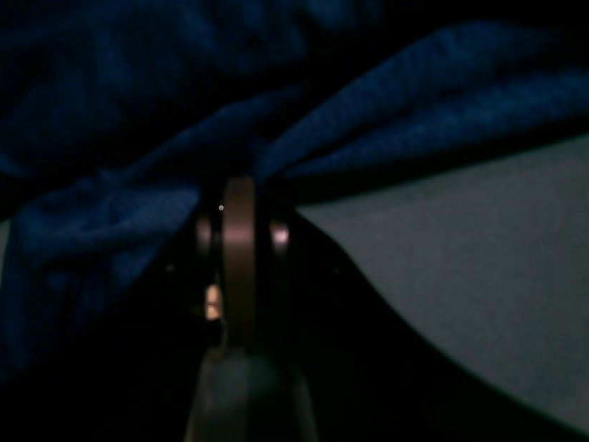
Quick one: the point at (450, 116) or the point at (74, 202), which is farther out from the camera? Answer: The point at (74, 202).
Report the point-to-point distance between the point at (450, 116) and the point at (481, 340). (in cm) Answer: 5.5 cm.
Is it the point at (225, 72) or the point at (2, 225) that's closer to the camera? Answer: The point at (225, 72).
Tell me the distance from the viewpoint to the point at (519, 367). (in cm) Answer: 9.7 cm.
Less than 7 cm between the lens and the point at (481, 340)? True or false? Answer: False.
